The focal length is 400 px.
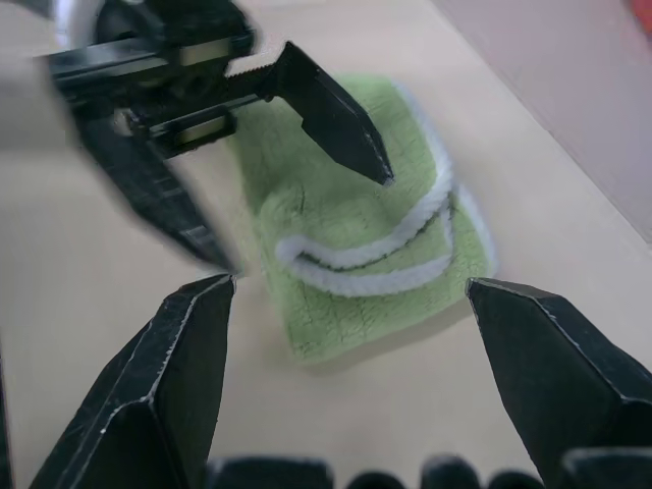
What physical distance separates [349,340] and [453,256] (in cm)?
7.6

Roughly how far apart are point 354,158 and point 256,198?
64 mm

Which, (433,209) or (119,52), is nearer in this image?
(119,52)

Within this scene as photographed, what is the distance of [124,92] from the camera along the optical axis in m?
0.13

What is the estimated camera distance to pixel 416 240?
0.22m

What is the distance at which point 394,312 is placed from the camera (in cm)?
20.8

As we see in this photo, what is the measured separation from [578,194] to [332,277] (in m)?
0.20

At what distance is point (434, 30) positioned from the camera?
35.8 cm

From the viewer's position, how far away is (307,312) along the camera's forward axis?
0.20 metres

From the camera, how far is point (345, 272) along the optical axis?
0.667 ft

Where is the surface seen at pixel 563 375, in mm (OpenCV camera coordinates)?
(40, 22, 67)

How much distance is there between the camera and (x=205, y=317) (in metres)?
0.08

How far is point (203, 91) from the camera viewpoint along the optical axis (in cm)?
15.8

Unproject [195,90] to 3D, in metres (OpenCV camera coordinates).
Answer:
(-0.049, -0.059, 0.154)

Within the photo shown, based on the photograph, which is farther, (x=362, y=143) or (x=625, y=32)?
(x=625, y=32)

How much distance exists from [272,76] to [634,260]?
0.850 ft

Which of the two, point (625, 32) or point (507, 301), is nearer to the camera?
point (507, 301)

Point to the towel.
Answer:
(356,245)
